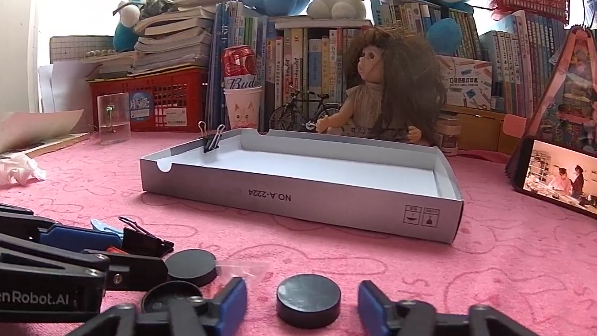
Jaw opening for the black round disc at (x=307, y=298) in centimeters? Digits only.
3.2
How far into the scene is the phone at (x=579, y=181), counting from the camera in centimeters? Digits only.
31.4
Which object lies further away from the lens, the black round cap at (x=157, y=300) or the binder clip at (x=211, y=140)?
binder clip
